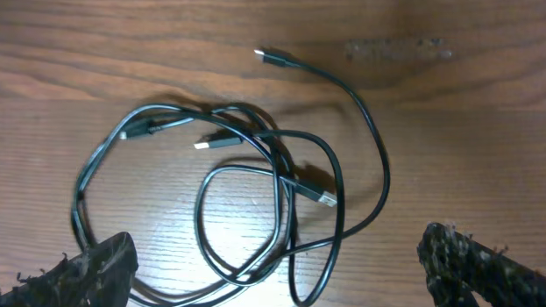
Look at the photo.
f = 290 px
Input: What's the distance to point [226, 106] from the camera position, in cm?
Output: 23.0
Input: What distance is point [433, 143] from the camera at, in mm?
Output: 224
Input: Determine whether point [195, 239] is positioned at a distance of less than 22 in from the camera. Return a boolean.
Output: True
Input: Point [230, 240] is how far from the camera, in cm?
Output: 23.6
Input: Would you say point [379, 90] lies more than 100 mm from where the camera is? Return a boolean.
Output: True
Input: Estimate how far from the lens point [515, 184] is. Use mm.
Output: 222
